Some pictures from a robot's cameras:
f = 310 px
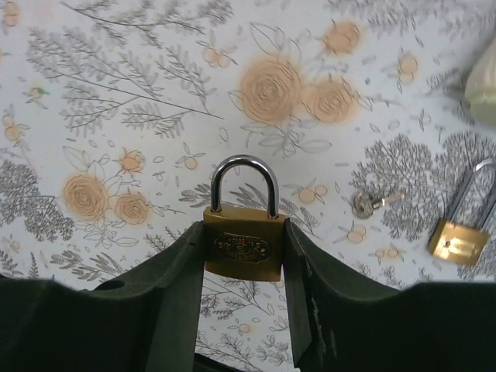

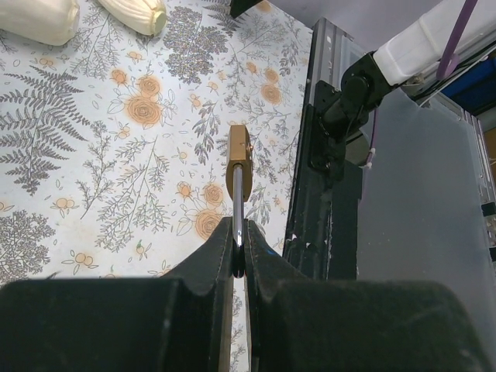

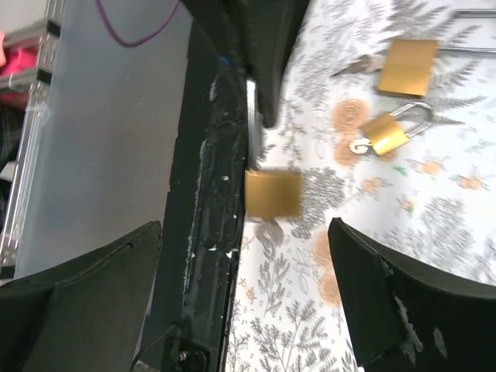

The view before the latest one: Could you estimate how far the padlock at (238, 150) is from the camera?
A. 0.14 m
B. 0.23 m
A
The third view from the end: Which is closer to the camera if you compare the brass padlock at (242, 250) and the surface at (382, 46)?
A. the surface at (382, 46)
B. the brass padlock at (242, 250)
B
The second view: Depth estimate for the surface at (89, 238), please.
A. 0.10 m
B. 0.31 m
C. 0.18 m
B
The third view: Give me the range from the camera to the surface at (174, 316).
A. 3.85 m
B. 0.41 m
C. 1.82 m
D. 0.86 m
B
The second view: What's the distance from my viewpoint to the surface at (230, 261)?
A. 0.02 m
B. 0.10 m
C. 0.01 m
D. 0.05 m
B
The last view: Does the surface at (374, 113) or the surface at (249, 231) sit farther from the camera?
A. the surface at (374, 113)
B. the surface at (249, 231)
B
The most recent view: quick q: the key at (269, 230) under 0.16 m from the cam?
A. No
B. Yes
A
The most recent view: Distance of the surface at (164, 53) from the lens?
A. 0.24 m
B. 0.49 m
B
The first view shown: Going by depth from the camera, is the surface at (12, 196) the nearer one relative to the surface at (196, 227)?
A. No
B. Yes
A
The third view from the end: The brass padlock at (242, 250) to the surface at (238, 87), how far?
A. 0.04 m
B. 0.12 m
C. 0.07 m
B
